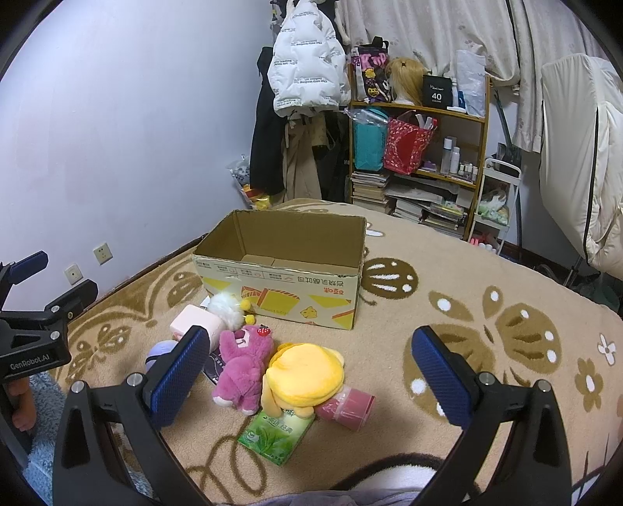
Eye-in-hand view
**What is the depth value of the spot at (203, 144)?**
110.7 centimeters

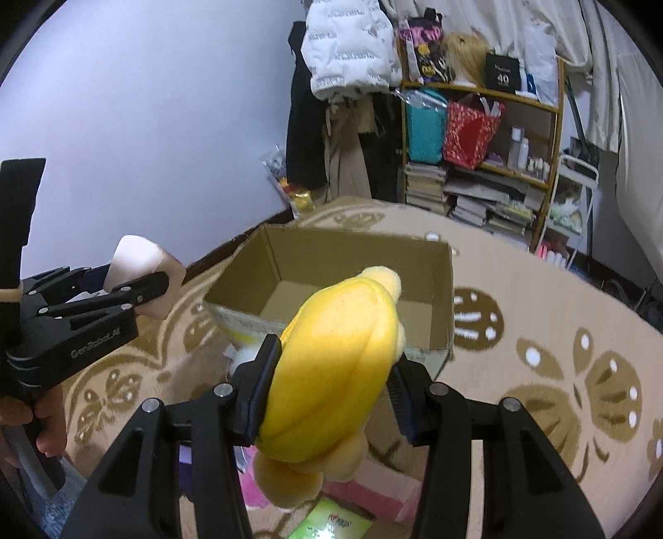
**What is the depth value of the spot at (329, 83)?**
68.2 centimeters

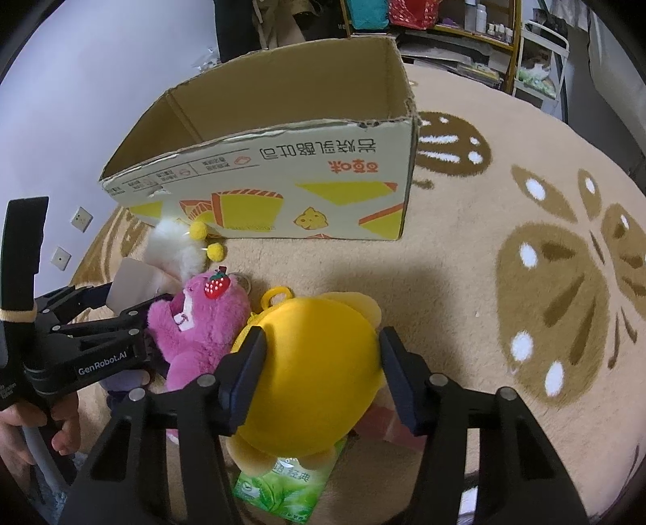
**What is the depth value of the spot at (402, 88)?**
11.4 centimeters

